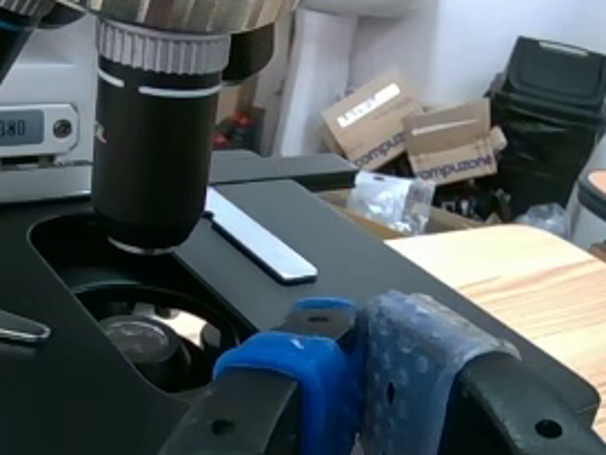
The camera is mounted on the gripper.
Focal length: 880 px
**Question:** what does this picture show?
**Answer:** a close-up from a gripper's camera shows its blue-tipped jaws in front of a microscope, with a cluttered room behind.

**Question:** Could you estimate how much farther point 362,69 is from the camera than point 14,294 in centimetres? Answer in JSON.
**Answer:** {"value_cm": 216.2}

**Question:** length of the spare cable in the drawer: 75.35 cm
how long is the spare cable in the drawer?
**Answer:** the spare cable is 75.35 cm long.

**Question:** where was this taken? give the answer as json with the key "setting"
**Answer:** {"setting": "a cluttered indoor workspace"}

**Question:** closest to cam between point 587,36 and point 271,373? Answer in JSON.
**Answer:** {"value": "point 271,373"}

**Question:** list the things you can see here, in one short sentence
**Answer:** there's a microscope, a gripper with blue tips, cardboard boxes, a black bin, some clear plastic and a light wooden surface.

**Question:** closer to camera: point 380,125 or point 49,125? Answer in JSON.
**Answer:** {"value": "point 49,125"}

**Question:** From this vantage point, how far off is the objective lens at pixel 154,132 in centimetres? Answer in JSON.
**Answer:** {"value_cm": 15.5}

